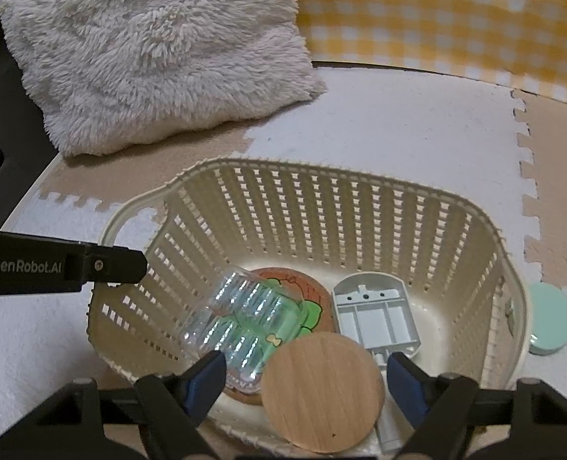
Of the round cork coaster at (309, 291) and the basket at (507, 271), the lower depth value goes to the basket.
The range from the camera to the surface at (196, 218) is 239 millimeters.
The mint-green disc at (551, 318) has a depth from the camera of 192 millimeters.
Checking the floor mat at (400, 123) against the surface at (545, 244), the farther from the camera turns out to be the floor mat at (400, 123).
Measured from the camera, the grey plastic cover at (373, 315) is 216 millimeters away.
